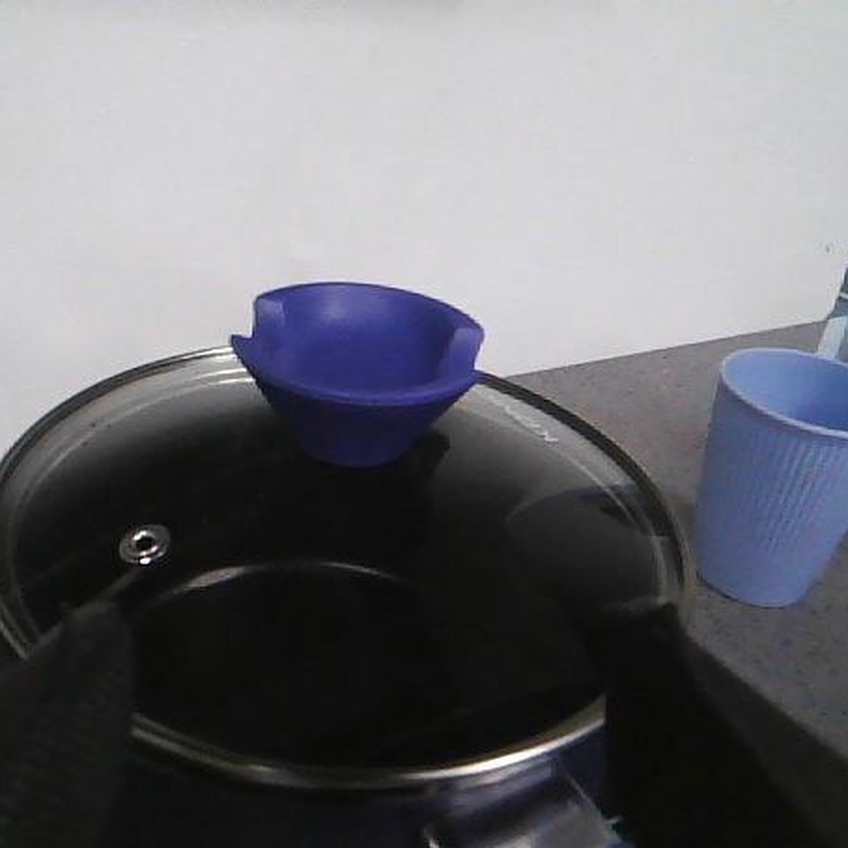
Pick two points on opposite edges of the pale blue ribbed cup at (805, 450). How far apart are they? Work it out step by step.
True size ≈ 12.0 cm
Endpoints: (774, 606), (824, 357)
Apparent size = √((824 - 774)² + (606 - 357)²) = 254 px
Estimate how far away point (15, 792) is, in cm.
7.8
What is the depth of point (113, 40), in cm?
40.1
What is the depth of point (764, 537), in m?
0.419
